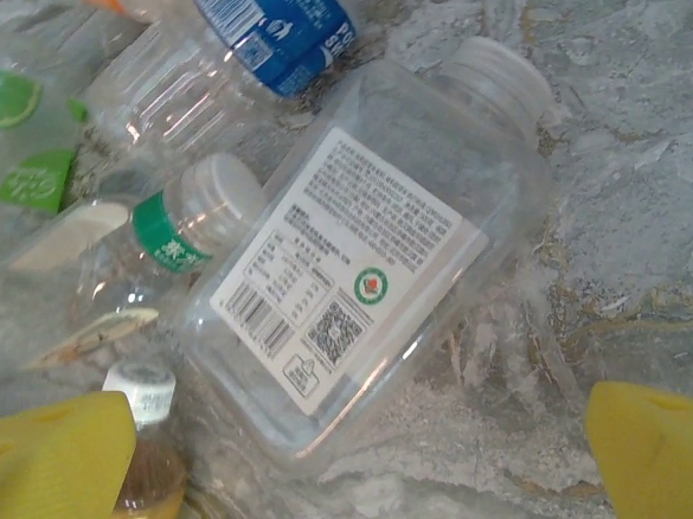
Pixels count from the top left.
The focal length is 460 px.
From the camera's view, which way should the amber bottle at pixel column 147, row 454 be slid if it is meant to get closer to the blue-labelled at pixel column 269, row 11 sideways: left or right?
A) left
B) right
B
To shift a zoomed-in viewing window from the amber bottle at pixel column 147, row 454 over to the blue-labelled at pixel column 269, row 11, would the window move left or right?
A) right
B) left
A
Suppose the image is a map with north at the top. Is the green-banded at pixel column 177, row 241 north of the amber bottle at pixel column 147, row 454?
A) no
B) yes
B
